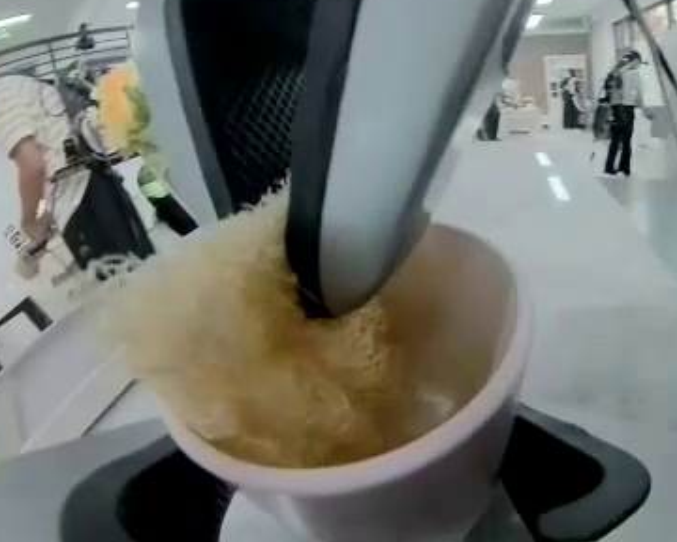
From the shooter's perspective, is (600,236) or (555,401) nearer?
(555,401)

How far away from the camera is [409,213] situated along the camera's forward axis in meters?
0.049

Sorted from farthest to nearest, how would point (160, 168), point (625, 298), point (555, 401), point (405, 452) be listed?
point (160, 168)
point (625, 298)
point (555, 401)
point (405, 452)

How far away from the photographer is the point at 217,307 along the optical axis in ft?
0.169

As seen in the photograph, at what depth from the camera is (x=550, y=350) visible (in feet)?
0.406

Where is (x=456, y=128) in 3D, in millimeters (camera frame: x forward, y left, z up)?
(41, -19, 24)

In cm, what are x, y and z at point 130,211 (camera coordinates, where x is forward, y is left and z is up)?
(92.5, 76.6, 21.4)

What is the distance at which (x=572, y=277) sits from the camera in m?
0.161

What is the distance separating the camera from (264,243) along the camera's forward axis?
0.190 ft

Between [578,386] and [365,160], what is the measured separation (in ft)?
0.468

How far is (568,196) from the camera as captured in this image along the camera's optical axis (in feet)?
0.858

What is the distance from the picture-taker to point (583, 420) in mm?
88

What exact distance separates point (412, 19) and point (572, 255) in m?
0.228

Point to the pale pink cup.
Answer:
(397, 441)

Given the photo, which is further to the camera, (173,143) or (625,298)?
(625,298)

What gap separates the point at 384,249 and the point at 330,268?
1.2 cm

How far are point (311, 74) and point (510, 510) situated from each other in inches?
4.14

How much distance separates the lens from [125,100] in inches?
10.65
